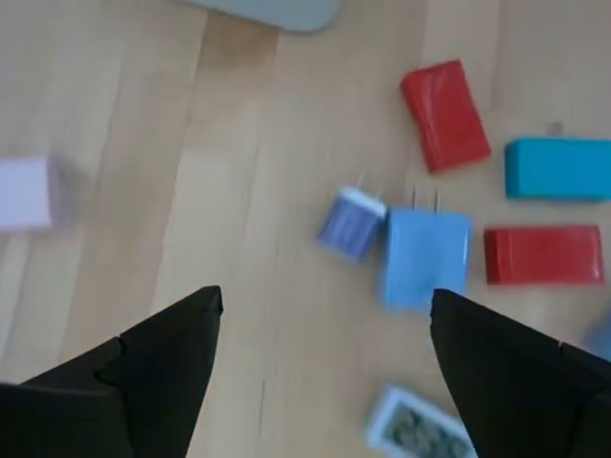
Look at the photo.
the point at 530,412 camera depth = 0.070 metres
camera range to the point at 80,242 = 0.242 metres
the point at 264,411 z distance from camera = 0.239 metres
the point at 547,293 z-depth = 0.260 metres
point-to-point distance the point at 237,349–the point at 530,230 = 0.186 metres
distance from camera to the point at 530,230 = 0.246 metres
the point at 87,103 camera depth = 0.252 metres
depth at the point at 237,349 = 0.242 metres
